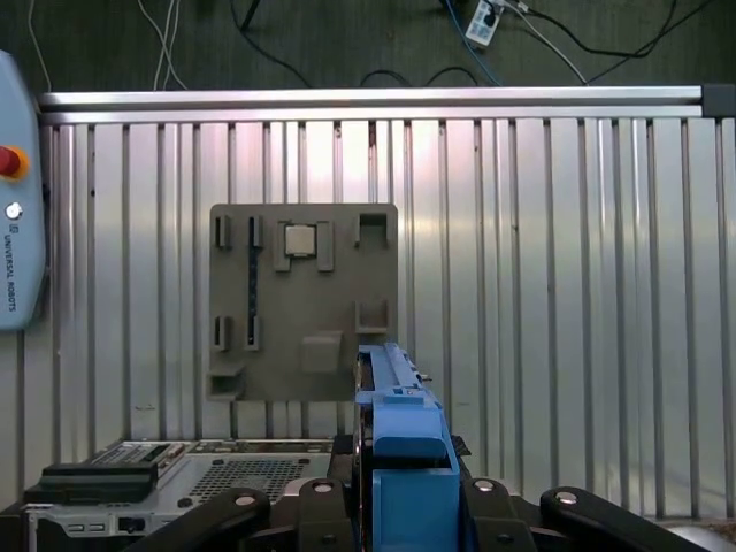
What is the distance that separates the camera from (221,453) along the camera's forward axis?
17.82 inches

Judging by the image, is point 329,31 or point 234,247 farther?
point 329,31

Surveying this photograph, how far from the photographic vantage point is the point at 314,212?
0.505m

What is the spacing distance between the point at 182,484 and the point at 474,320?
0.332 metres

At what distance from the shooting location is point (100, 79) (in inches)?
54.02

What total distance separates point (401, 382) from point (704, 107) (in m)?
0.573

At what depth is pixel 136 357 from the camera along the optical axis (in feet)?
1.669

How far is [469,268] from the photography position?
515 millimetres

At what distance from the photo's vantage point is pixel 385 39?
136.8cm

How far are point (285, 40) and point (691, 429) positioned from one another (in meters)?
1.381

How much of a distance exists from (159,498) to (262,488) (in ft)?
0.261

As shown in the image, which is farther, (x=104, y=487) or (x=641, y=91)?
(x=641, y=91)

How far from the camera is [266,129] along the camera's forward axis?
1.709ft

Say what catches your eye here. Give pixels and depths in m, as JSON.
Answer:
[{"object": "teach pendant", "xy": [17, 196], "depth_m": 0.474}, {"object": "grey fixture plate", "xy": [305, 305], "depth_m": 0.502}]

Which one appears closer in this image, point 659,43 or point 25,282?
point 25,282

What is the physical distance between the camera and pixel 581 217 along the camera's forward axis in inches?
20.48

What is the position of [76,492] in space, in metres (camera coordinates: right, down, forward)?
(-0.225, 0.165, 0.352)

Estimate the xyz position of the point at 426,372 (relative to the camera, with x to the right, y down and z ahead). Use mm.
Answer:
(68, 101, 508)
